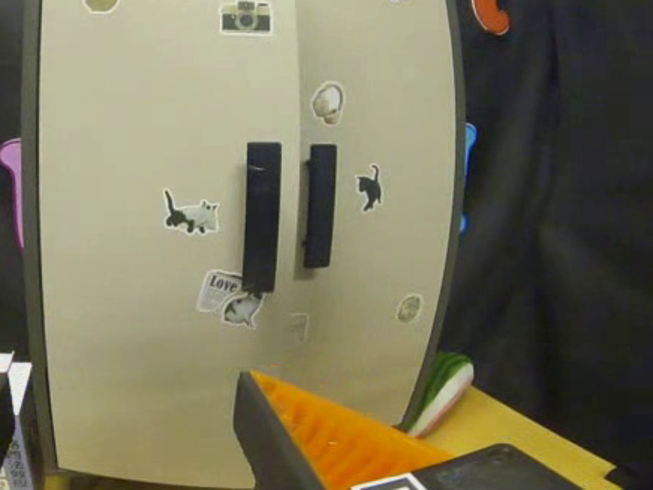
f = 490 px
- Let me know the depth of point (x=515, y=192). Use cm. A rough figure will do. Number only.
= 123
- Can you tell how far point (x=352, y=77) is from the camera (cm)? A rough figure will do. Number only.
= 51
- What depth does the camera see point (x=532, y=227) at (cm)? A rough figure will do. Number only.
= 130
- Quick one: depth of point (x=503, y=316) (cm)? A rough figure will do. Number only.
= 137
